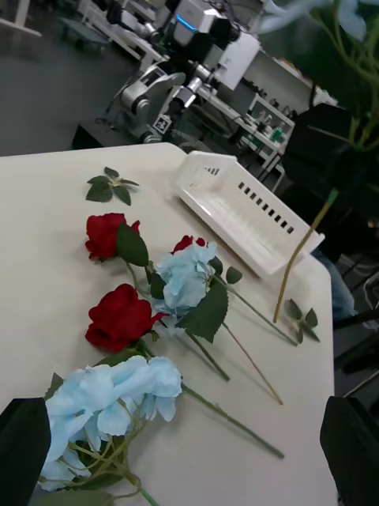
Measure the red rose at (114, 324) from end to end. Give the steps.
Physical size: about 7.5 cm
Edges: (94, 344), (141, 299)
Size in pixels = sqrt((141 - 94)^2 + (344 - 299)^2) = 65 px
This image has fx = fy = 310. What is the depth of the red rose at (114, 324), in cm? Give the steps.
Distance = focal length * physical size / size in pixels = 310 * 7.5 / 65 = 35.8 cm
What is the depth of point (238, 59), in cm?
268.2
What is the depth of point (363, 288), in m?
3.507
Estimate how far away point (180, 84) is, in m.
2.087
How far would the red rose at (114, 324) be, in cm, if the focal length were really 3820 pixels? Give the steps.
Distance = focal length * physical size / size in pixels = 3820 * 7.5 / 65 = 440.8 cm
